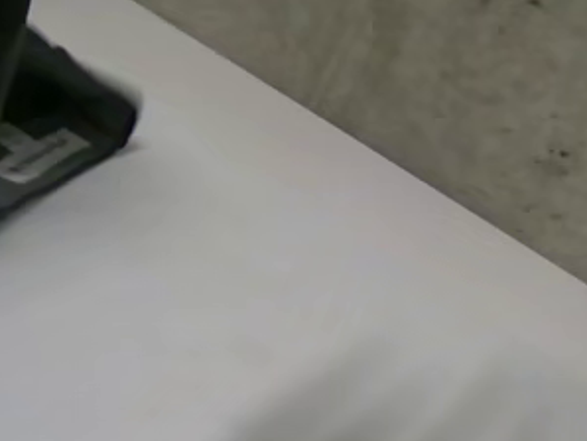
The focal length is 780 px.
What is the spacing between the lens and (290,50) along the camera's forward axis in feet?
2.257

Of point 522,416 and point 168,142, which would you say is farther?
point 168,142

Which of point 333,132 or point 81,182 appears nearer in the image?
point 81,182

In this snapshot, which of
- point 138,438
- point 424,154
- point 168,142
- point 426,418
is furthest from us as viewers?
point 424,154

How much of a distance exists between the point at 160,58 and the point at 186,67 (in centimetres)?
2.2

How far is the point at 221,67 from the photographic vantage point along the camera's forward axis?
0.687 m

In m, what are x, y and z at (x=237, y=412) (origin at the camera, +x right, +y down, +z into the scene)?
(-0.020, 0.069, 0.283)

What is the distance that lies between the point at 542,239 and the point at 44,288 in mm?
411

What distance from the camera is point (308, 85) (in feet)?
2.242

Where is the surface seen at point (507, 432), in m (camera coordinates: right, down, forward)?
(0.095, 0.094, 0.338)

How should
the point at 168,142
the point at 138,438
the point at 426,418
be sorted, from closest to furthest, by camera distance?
1. the point at 138,438
2. the point at 426,418
3. the point at 168,142

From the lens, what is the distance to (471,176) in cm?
61.8

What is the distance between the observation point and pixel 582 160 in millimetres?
571

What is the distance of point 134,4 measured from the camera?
757mm

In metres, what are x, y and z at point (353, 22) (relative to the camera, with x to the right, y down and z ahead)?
(0.052, -0.168, 0.653)

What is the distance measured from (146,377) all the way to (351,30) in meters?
0.444

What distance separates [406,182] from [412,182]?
0.011 m

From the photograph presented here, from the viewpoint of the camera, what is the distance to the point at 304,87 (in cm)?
68.6

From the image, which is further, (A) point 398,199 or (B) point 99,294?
(A) point 398,199

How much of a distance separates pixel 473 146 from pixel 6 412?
1.482ft

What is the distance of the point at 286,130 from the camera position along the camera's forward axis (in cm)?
59.7

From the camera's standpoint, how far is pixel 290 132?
0.597 m

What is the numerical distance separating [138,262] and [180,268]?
0.061ft
